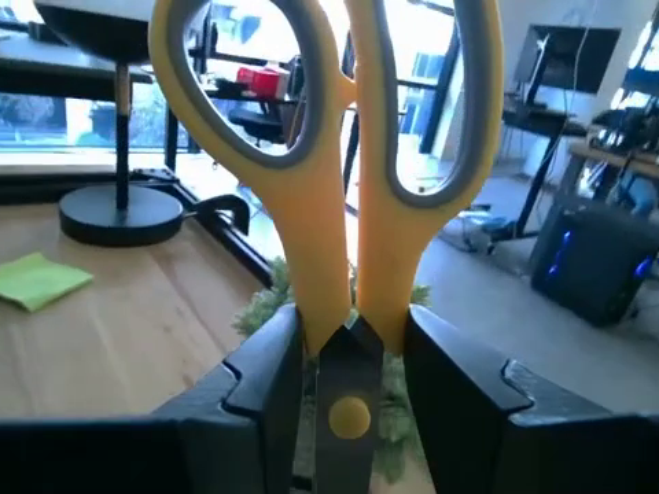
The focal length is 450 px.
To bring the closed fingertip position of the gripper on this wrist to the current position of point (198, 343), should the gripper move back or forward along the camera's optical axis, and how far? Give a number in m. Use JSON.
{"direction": "forward", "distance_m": 0.297}

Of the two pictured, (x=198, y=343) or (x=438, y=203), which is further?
(x=198, y=343)

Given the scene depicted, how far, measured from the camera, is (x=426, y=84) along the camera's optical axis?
5004 mm

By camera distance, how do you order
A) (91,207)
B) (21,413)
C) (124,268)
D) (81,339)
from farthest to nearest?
(91,207)
(124,268)
(81,339)
(21,413)

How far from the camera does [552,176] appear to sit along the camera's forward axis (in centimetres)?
333.1

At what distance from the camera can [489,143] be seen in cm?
8.7

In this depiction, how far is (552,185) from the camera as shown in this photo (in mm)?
3320

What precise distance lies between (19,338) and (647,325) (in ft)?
10.067

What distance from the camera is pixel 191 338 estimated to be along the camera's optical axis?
1.352ft

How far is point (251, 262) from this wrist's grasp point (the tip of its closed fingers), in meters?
0.448

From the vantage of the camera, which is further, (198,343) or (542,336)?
(542,336)

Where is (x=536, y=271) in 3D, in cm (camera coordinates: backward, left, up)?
(-281.2, -128.6, -15.0)

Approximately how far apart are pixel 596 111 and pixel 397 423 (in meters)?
3.320

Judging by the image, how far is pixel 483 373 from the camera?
7.1 centimetres

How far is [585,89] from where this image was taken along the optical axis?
2722mm

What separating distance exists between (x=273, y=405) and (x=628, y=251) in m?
2.811

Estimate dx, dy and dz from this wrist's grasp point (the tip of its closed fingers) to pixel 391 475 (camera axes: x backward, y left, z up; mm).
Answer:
(-134, -27, -106)

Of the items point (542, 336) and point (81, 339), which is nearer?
point (81, 339)

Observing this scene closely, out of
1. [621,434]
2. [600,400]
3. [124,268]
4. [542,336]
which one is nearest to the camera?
[621,434]

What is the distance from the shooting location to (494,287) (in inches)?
105.69

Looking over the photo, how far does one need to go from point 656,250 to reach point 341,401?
284.5 cm

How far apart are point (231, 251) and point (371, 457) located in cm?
50.1

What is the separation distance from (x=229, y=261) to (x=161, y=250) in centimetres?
8.6

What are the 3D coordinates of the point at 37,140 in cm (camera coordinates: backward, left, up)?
(-315.8, 213.4, 77.8)

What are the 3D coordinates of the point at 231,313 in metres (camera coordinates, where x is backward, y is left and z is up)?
(-0.462, 0.103, -0.069)

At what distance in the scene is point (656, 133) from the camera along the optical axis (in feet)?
8.830

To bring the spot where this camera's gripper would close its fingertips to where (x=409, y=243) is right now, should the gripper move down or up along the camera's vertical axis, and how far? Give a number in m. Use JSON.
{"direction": "up", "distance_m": 0.019}
